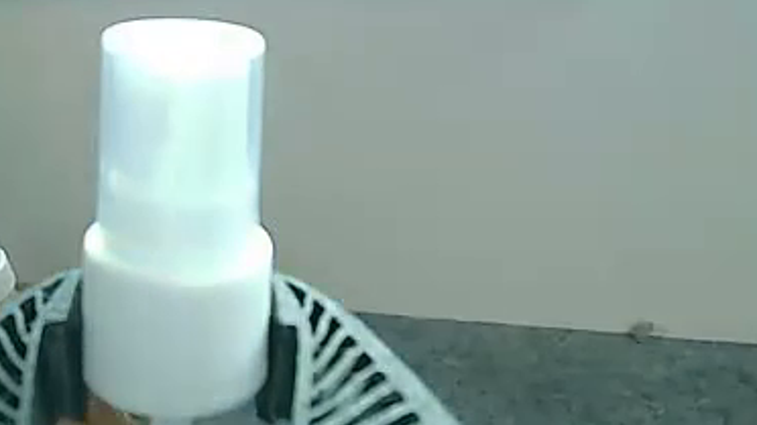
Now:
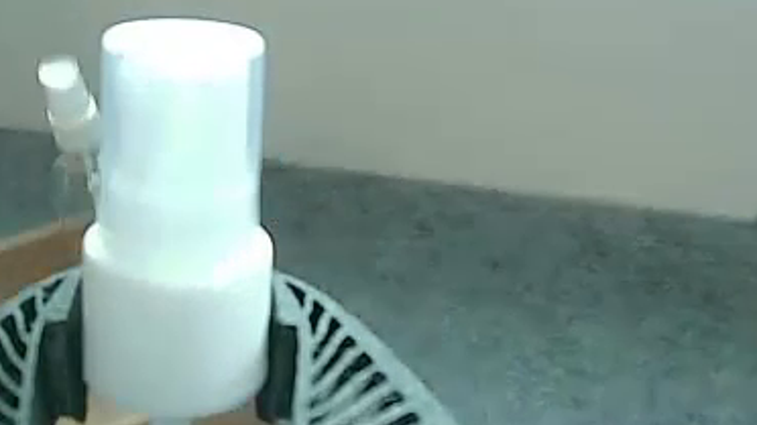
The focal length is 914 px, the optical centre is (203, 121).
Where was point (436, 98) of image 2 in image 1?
[332, 229]
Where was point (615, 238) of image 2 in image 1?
[505, 358]
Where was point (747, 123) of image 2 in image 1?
[612, 243]
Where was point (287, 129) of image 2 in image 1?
hidden
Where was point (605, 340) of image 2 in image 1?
out of view
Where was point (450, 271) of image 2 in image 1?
hidden
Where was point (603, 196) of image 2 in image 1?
[493, 316]
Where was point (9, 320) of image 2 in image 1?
on the gripper
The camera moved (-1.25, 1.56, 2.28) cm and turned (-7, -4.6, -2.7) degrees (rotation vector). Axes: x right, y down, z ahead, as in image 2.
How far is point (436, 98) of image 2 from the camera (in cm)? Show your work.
Same point in image 1: (332, 229)
Lens distortion: small
With the camera's turn undone = (332, 229) rotated by (7, 4.6, 2.7) degrees = (404, 125)
Disparity in x = 404 - 436 = -32 px
Pixels from centre = 404 - 203 = 201 px
Depth = (focal length * move right - pixels from centre * move ahead) / disparity = (914 * (-1.25) - 201 * 2.28) / (-32) = (-1142.5 - 458.28) / (-32) = -1600.78 / (-32) = 50.0 cm
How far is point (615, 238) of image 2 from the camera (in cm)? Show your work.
Same point in image 1: (505, 358)
Lens distortion: small
With the camera's turn undone = (505, 358) rotated by (7, 4.6, 2.7) degrees = (571, 263)
Disparity in x = 571 - 615 = -44 px
Pixels from centre = 571 - 203 = 368 px
Depth = (focal length * move right - pixels from centre * move ahead) / disparity = (914 * (-1.25) - 368 * 2.28) / (-44) = (-1142.5 - 839.04) / (-44) = -1981.54 / (-44) = 45.0 cm
